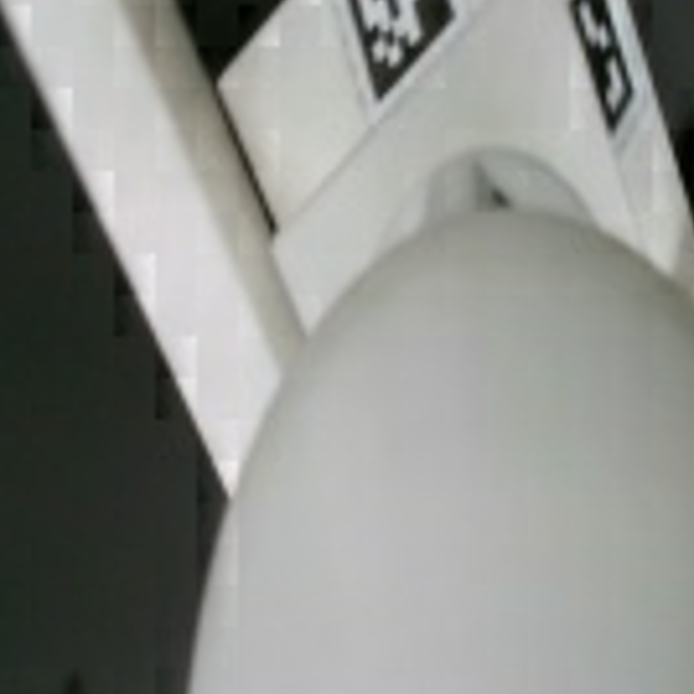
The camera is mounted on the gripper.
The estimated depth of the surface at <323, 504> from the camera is 6.3 centimetres.
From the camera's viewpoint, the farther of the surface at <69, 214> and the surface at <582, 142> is the surface at <69, 214>.
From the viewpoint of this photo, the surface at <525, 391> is 6.1 centimetres away.
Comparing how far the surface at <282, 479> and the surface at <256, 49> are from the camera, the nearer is the surface at <282, 479>.
